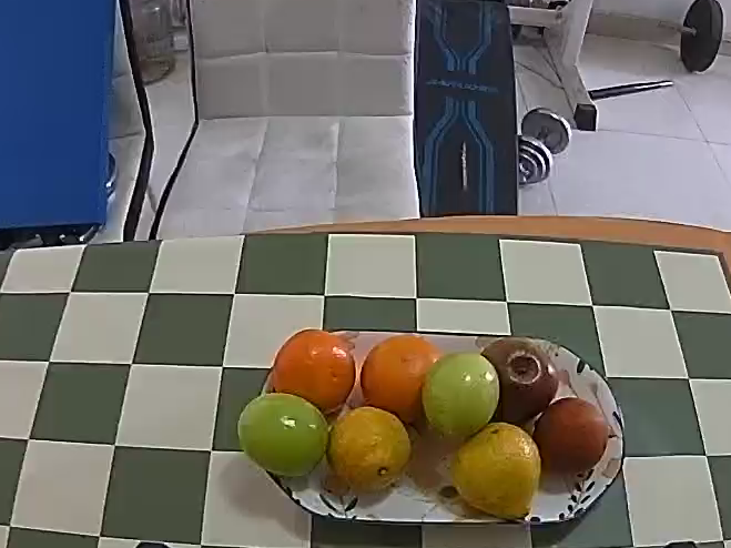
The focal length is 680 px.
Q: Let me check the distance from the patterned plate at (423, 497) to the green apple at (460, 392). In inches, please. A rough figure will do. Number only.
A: 4
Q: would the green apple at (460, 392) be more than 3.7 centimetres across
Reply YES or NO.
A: YES
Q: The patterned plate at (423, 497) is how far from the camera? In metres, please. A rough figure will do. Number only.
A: 0.50
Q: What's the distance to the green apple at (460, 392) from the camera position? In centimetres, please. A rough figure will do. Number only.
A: 46
